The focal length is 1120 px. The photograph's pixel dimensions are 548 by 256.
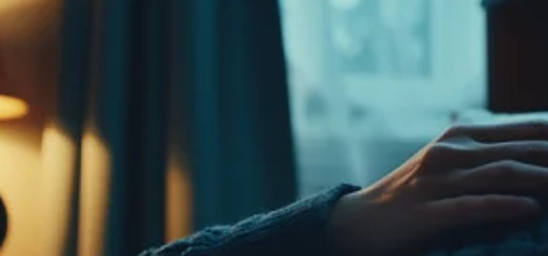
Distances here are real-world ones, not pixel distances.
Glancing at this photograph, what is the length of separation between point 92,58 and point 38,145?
30cm

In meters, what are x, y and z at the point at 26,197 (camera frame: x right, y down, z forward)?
(-0.57, 0.16, 2.53)

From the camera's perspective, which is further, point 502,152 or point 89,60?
point 89,60

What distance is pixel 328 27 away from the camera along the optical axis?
98.5 inches

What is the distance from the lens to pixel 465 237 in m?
0.62

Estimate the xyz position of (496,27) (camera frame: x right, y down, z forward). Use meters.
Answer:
(0.39, -0.17, 1.98)

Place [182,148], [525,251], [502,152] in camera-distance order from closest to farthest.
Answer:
1. [525,251]
2. [502,152]
3. [182,148]

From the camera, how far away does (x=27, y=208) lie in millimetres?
2534

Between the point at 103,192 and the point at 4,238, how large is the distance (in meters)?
0.22

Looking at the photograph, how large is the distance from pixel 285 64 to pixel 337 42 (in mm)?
192

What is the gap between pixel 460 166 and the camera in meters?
0.69

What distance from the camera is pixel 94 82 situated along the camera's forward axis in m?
2.36

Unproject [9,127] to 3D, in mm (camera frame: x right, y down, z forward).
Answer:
(-604, -3, 2544)

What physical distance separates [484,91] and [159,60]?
0.75 metres

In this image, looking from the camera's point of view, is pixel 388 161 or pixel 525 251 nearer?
pixel 525 251

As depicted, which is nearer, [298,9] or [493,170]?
[493,170]

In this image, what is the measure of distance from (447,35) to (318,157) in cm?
41

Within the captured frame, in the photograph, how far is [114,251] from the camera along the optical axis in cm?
229

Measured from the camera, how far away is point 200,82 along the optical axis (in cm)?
230

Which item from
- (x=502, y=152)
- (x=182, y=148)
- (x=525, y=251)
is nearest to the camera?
(x=525, y=251)

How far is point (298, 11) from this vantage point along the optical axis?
253 centimetres

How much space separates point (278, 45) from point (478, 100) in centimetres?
51

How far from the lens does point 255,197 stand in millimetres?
2403
